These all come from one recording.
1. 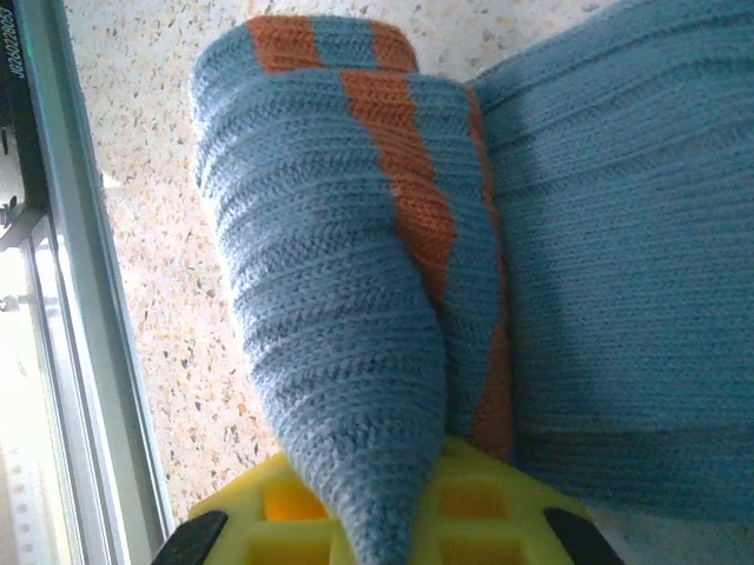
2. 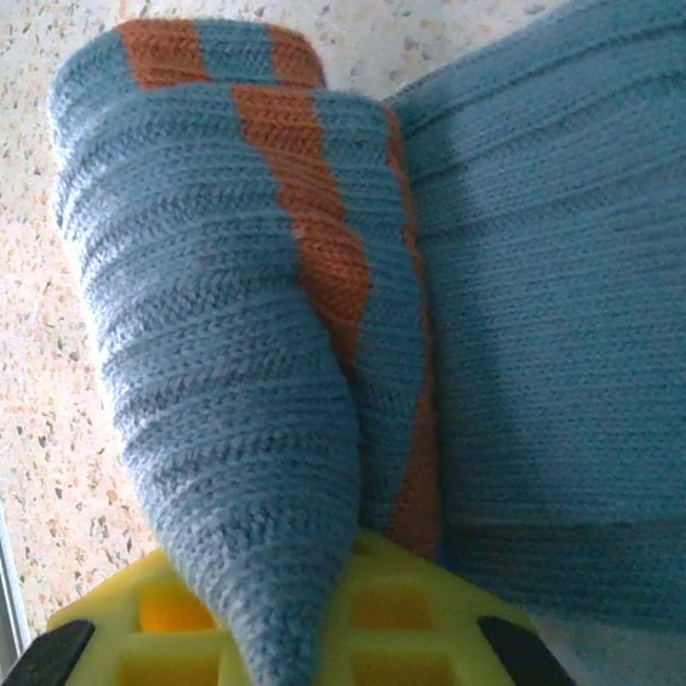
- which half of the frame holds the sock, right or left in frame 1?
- Right
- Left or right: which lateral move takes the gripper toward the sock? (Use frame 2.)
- Right
